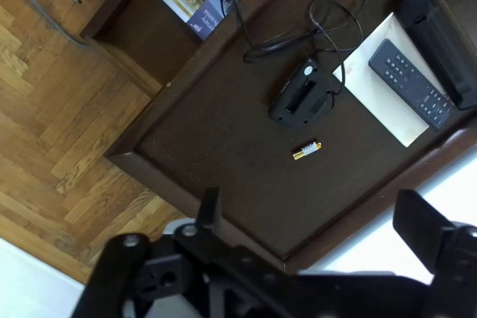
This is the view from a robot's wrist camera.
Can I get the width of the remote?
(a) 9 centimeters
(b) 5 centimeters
(b)
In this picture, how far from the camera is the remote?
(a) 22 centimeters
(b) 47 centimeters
(b)
